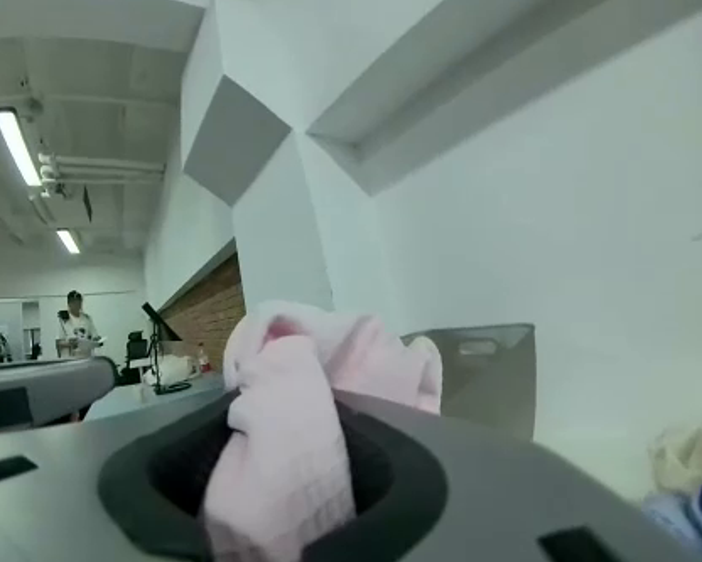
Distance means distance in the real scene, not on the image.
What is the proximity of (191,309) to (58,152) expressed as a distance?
2.289 metres

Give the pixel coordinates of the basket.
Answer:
(478,377)

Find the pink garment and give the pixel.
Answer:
(277, 461)

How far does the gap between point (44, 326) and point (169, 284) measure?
3707mm

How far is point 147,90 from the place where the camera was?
4.306ft

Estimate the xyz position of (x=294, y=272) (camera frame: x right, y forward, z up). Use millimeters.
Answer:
(-119, 537, 18)

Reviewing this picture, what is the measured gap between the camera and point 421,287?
55.8 cm

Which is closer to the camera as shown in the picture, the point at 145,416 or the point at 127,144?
the point at 145,416

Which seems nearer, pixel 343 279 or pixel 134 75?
pixel 343 279

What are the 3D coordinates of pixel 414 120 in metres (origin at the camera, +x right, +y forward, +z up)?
(0.152, 0.509, 0.338)

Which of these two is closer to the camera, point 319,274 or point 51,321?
point 319,274

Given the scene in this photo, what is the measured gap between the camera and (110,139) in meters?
1.574

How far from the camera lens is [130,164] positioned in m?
1.731

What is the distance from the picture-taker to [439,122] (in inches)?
18.74

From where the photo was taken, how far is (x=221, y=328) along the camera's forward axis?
138.9 cm

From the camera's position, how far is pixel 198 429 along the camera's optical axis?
0.060m

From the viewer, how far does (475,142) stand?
44.2 centimetres

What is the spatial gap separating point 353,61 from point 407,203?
30.6cm

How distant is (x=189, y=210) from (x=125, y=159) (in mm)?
1734
